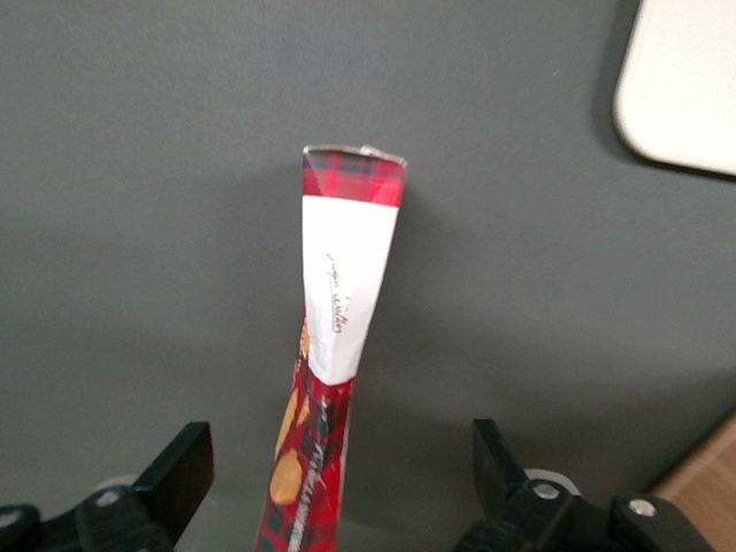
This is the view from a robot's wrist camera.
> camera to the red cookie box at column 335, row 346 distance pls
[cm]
roughly 16.8 centimetres
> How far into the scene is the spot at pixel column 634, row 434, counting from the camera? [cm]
roughly 30.0 centimetres
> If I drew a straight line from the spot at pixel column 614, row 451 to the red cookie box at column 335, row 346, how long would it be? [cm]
roughly 24.3 centimetres
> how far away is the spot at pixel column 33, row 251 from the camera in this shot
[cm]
roughly 27.8 centimetres
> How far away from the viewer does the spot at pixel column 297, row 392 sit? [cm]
roughly 19.7 centimetres
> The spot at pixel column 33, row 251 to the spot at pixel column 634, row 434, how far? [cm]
roughly 40.9 centimetres
